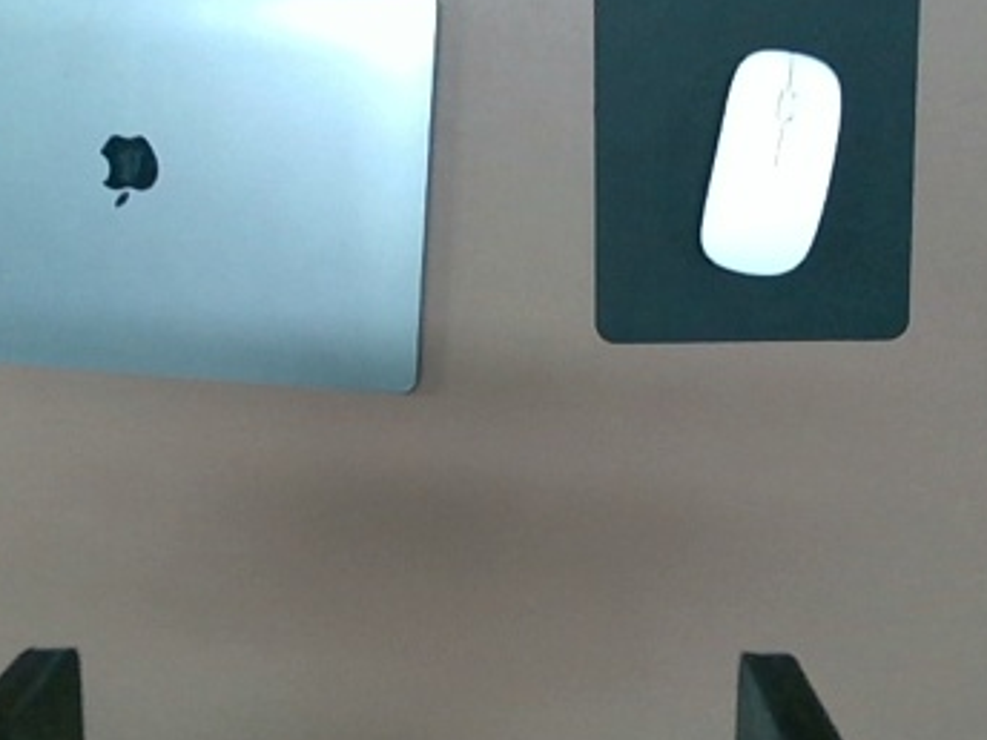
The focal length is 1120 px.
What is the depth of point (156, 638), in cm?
62.1
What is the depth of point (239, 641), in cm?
61.9
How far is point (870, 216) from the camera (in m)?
0.573
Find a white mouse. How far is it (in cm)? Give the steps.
Pixel: (781, 116)
Edges: (751, 272), (795, 53)
Size in the image = √((795 - 751)² + (272 - 53)²) = 223 px
True size ≈ 11.4 cm
Depth = focal length · true size / size in the image = 1120 · 11.4 / 223 = 57.3 cm
